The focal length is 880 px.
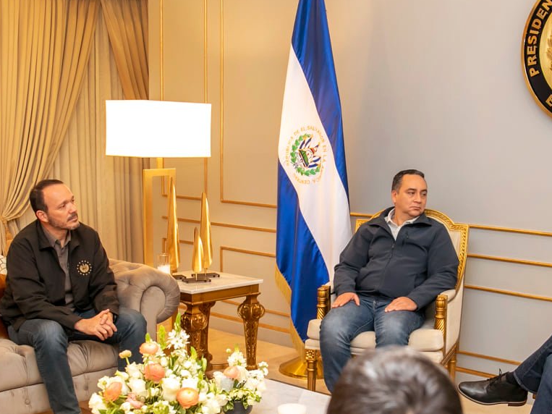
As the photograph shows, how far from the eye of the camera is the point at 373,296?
172 inches

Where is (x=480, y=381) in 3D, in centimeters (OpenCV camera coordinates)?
(93, 79, 392)

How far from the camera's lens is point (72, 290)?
13.7ft

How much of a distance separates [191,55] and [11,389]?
2.99 metres

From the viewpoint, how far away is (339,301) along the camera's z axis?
14.3 feet

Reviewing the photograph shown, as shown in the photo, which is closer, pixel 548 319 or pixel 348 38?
pixel 548 319

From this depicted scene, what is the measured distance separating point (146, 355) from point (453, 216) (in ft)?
8.26

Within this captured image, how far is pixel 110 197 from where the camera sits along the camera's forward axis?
23.5 feet

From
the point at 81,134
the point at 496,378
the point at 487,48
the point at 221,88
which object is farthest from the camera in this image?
the point at 81,134

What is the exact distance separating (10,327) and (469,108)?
253 cm

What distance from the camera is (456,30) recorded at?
4.63 meters

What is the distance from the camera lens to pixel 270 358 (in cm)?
542

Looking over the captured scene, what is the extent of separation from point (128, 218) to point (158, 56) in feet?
4.92

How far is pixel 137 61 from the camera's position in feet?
23.9

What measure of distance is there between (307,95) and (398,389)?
4.08m

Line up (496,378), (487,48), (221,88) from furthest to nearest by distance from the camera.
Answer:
(221,88) > (487,48) > (496,378)

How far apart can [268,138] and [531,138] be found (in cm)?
186

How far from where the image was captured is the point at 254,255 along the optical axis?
579cm

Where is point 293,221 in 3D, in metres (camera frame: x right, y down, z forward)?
(0.10, 0.08, 5.00)

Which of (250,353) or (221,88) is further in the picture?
(221,88)

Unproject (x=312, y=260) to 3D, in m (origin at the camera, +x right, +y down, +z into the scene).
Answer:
(0.21, 0.30, 4.91)

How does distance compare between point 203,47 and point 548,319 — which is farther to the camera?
point 203,47

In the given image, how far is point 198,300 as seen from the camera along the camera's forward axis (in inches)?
186
